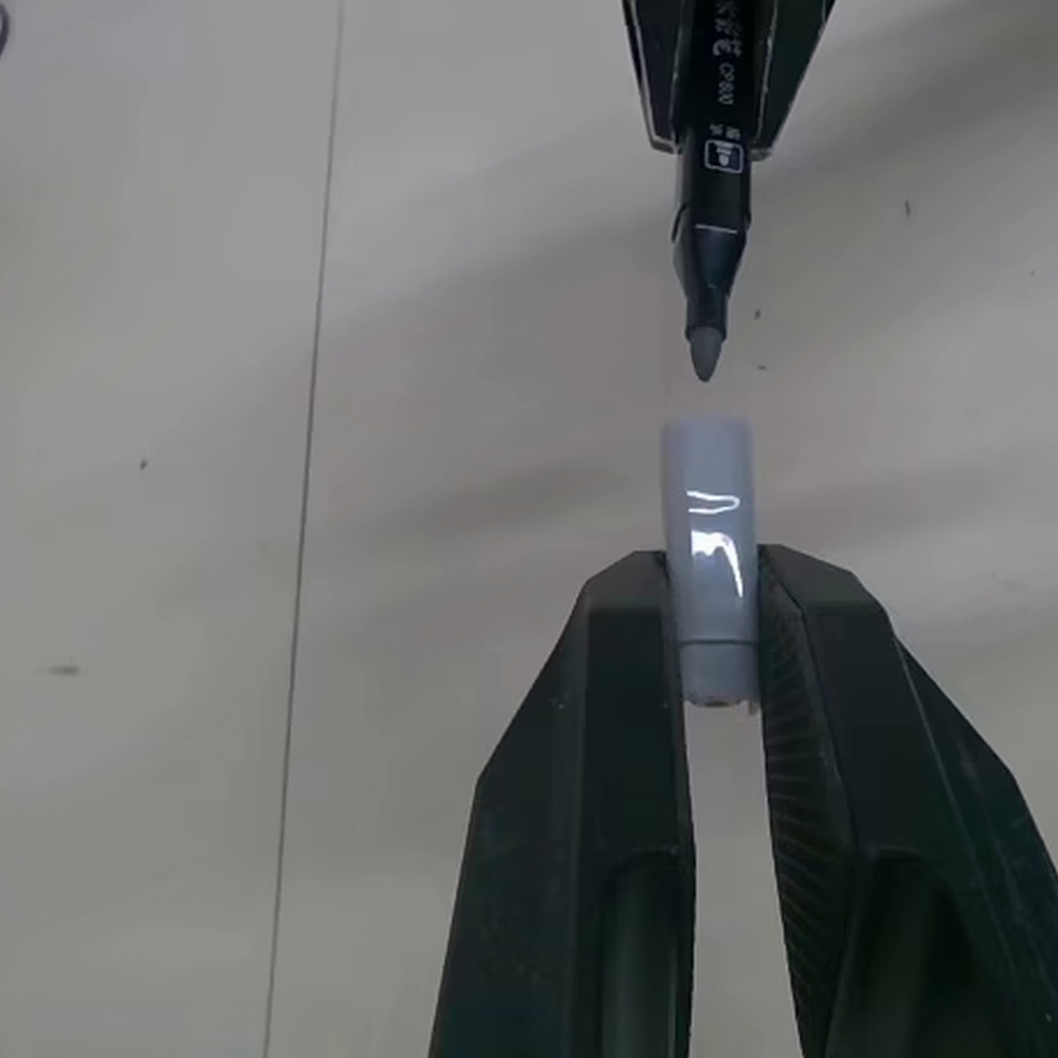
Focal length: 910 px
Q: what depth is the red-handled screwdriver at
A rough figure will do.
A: Not in view.
Q: The length of the cap is what? A rough figure will do.
A: 3 centimeters.
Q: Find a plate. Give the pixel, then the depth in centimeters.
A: No plate visible.
